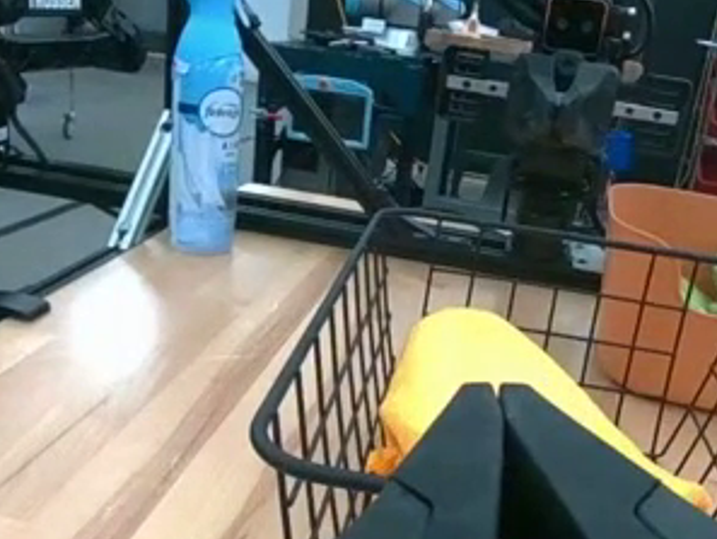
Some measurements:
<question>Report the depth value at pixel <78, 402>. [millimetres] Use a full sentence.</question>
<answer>Pixel <78, 402> lies at roughly 455 mm from the camera.</answer>
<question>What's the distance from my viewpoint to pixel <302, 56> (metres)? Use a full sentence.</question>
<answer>From where the picture was taken, pixel <302, 56> is about 2.630 m away.</answer>
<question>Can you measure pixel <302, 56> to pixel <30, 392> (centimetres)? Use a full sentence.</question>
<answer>The estimated distance from pixel <30, 392> to pixel <302, 56> is 230.4 cm.</answer>
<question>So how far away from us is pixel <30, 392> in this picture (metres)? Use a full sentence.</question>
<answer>In camera coordinates, pixel <30, 392> has a depth of 0.459 m.</answer>
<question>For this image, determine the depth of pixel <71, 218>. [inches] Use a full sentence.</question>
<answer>The depth of pixel <71, 218> is 127.3 in.</answer>
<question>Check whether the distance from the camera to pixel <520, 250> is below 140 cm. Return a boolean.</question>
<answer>True</answer>
